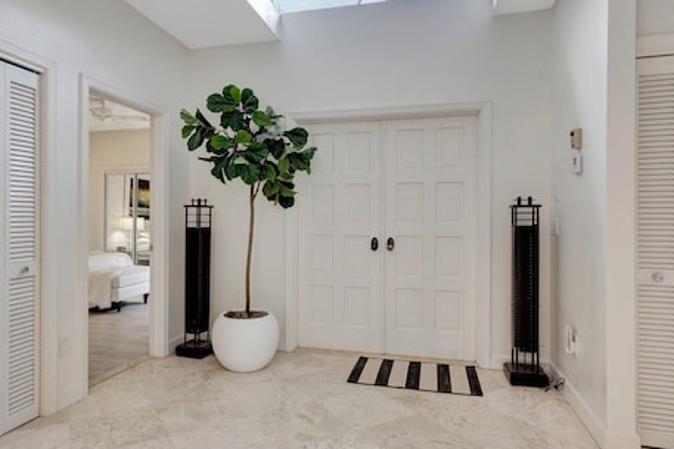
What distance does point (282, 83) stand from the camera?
13.0 ft

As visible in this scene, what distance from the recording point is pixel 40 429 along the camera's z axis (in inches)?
98.5

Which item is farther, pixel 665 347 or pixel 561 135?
pixel 561 135

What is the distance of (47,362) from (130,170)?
5.42 metres

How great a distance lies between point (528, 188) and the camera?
3536 millimetres

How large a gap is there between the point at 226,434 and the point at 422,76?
2936 mm

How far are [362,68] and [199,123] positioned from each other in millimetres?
1418

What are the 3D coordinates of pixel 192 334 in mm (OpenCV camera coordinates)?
(-1333, 1005, 4152)

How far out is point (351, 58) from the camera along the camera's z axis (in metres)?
3.82

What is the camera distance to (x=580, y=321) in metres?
2.86

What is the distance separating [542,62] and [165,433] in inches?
141

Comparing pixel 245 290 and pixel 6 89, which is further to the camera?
pixel 245 290

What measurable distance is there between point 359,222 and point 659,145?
2164 millimetres

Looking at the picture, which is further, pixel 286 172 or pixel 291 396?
pixel 286 172

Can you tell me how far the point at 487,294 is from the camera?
3.61m

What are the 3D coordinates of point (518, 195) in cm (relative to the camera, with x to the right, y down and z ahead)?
(137, -22, 355)

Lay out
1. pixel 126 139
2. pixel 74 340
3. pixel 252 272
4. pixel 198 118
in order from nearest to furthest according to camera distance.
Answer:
1. pixel 74 340
2. pixel 198 118
3. pixel 252 272
4. pixel 126 139

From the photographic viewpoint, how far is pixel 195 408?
2821 millimetres

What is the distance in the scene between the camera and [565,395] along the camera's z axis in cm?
308

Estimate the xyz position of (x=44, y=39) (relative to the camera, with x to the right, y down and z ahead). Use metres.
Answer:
(-1.74, -1.10, 2.60)

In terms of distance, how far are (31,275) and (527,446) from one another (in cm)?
291

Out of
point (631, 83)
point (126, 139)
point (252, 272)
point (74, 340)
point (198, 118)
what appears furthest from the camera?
point (126, 139)

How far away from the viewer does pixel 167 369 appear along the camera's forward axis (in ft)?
11.4
